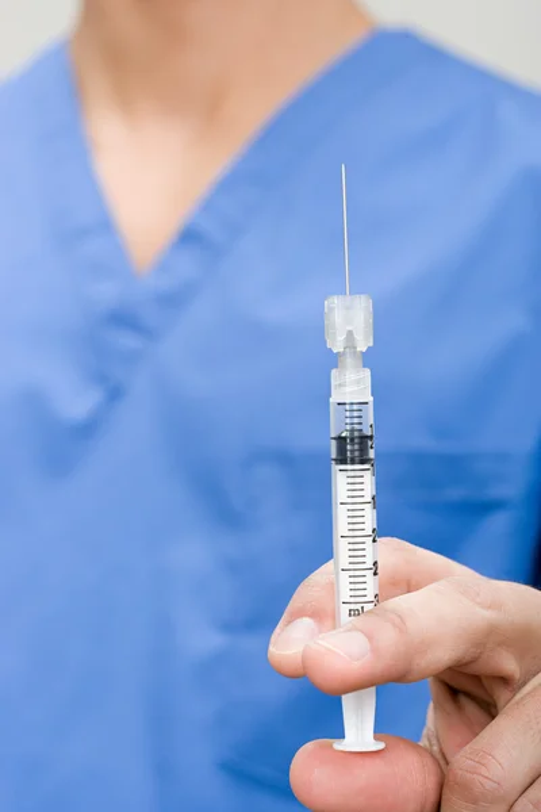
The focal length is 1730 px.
**Give me the depth of point (x=384, y=276). Measure in cm. Tell me briefly.**
62.3 cm or so.

**Measure the straight-line distance from the syringe seen at (x=353, y=487) to the syringe barrel seen at (x=355, y=509). Measure in cm. Tell me briefly.**
Close to 0.6 cm.

**So how far away from us is the syringe barrel in this picture in cm? Tell me briefly.**
Depth: 44.1 cm.

**quick q: point (x=260, y=260) farther from cam than the syringe?**
Yep.

